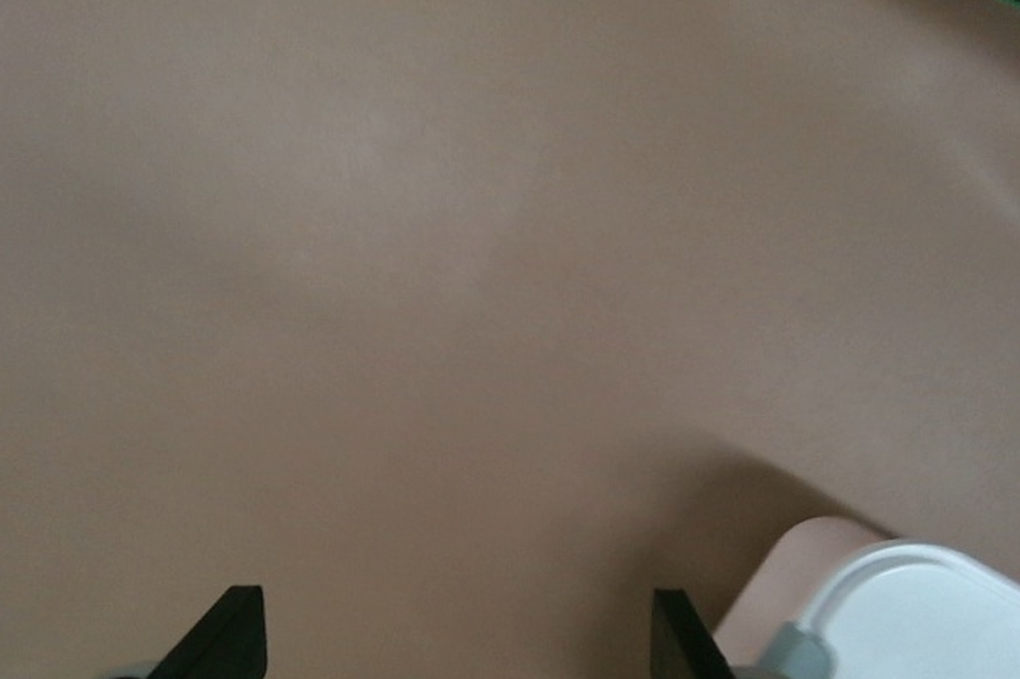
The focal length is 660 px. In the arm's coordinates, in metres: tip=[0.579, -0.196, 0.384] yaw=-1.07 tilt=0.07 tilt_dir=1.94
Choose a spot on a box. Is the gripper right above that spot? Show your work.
Box: at (944, 615)
Where the gripper would land: (521, 413)
Gap right in the picture ≈ 0.258 m
Gap up in the picture ≈ -0.105 m
Picture right, in the arm's axes = (cos(yaw), sin(yaw)) = (cos(-1.07), sin(-1.07)) = (0.480, -0.877)
Picture up, in the arm's axes = (-sin(yaw), cos(yaw)) = (0.877, 0.480)
Move = gap right × picture right + gap up × picture up = 0.258 × (0.480, -0.877) + (-0.105) × (0.877, 0.480) = (0.032, -0.277) m
Goal = tip + move = (0.579, -0.196) + (0.032, -0.277) = (0.611, -0.473) m
Distance to move = √(0.032² + (-0.277)²) = 0.279 m
Lined up (within 0.02 m)? 0.279 ≥ 0.02, so no
